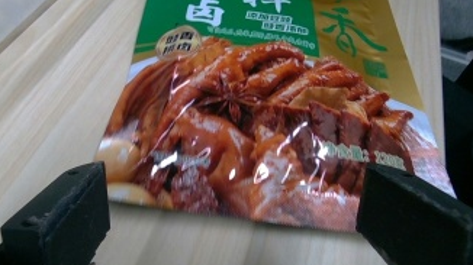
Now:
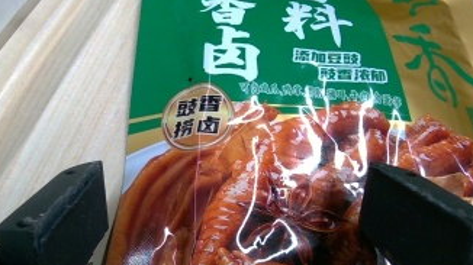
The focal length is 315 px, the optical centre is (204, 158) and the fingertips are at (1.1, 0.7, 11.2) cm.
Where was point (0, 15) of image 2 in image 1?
out of view
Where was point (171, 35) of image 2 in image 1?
out of view
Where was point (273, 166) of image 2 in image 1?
[223, 70]
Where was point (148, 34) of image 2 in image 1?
out of view
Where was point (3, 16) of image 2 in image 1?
out of view
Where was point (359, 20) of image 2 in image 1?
[296, 1]
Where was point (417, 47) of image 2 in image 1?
[334, 20]
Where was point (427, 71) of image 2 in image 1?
[337, 35]
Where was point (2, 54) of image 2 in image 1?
[56, 4]
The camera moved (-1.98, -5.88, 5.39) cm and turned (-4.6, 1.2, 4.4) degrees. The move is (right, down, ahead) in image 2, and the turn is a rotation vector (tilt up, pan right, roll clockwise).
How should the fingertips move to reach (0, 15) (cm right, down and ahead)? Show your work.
Match in image 1: out of view, so can't triangulate
Depth by eye ≈ 11.8 cm
Right of the camera ≈ -7.7 cm
Down from the camera ≈ -5.5 cm
Offset = (right, down, depth) - fingertips = (-7.7, -5.5, 11.8) - (1.1, 0.7, 11.2) = (-8.8, -6.2, 0.6) cm
If I closed now, would that point be between the fingertips? no
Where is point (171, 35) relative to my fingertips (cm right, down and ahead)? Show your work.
Match in image 1: out of view, so can't triangulate
Depth by eye ≈ 12.3 cm
Right of the camera = (x - centre x) × depth / focal length = (171 - 204) × 12.3 / 315 = -1.3 cm
Down from the camera = (y - centre y) × depth / focal length = (35 - 158) × 12.3 / 315 = -4.8 cm
Offset = (right, down, depth) - fingertips = (-1.3, -4.8, 12.3) - (1.1, 0.7, 11.2) = (-2.4, -5.5, 1.1) cm
If I closed now, would that point be between the fingertips? no
